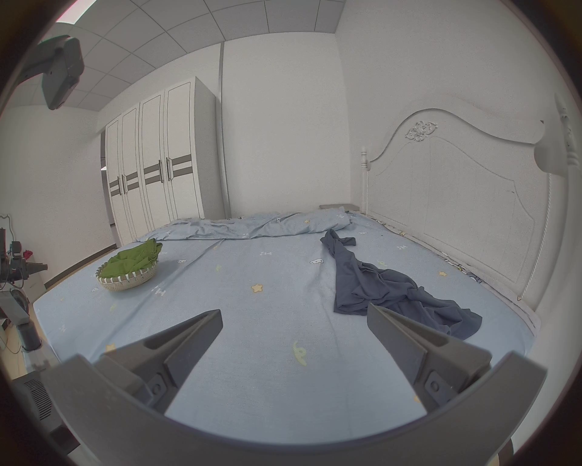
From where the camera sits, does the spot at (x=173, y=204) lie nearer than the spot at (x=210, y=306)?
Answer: no
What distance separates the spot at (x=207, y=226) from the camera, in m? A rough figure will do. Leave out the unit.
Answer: 0.99
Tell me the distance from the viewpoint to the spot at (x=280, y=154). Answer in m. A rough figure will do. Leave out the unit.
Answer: 1.74
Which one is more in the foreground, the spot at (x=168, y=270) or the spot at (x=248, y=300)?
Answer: spot at (x=248, y=300)
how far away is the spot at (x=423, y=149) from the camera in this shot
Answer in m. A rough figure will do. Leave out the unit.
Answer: 0.55
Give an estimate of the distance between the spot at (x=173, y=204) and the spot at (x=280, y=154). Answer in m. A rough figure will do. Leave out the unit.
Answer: 1.33
